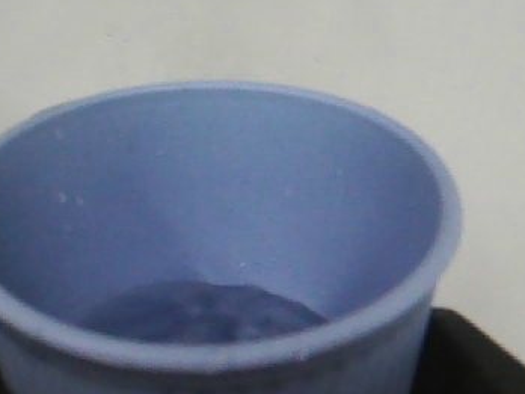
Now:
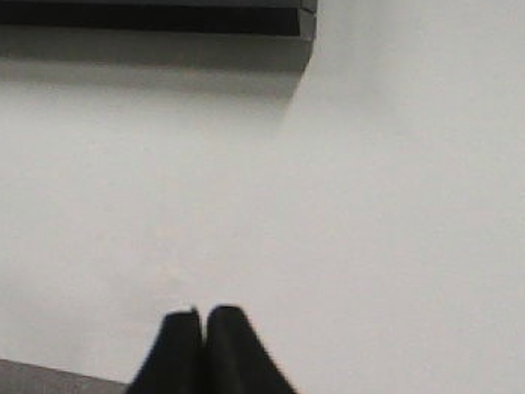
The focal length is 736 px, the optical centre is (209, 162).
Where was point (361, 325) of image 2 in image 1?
[486, 233]
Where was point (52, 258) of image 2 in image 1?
[39, 61]
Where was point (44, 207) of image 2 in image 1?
out of view
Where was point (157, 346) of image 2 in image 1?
on the gripper
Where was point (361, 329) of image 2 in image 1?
[484, 239]
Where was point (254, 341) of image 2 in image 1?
on the gripper
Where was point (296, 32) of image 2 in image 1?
out of view
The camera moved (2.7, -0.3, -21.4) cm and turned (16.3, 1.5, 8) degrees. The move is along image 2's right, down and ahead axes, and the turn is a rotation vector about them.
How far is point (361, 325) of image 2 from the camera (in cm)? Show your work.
Same point in image 1: (486, 233)
Lens distortion: small
Without the rotation = (486, 233) rotated by (-16.3, -1.5, -8) degrees = (504, 412)
Disparity in x = 504 - 361 = 143 px
Pixels from centre = 504 - 209 = 295 px
Depth = (focal length × move right - pixels from centre × move ahead) / disparity = (736 × 2.7 - 295 × (-21.4)) / 143 = (1987.2 - (-6313)) / 143 = 8300.2 / 143 = 58.0 cm
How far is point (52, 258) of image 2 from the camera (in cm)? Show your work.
Same point in image 1: (39, 61)
Lens distortion: small
Without the rotation = (39, 61) rotated by (-16.3, -1.5, -8) degrees = (20, 298)
Disparity in y = 298 - 258 = 40 px
Pixels from centre = 298 - 162 = 136 px
Depth = (focal length × move down - pixels from centre × move ahead) / disparity = (736 × (-0.3) - 136 × (-21.4)) / 40 = (-220.8 - (-2910.4)) / 40 = 2689.6 / 40 = 67.2 cm
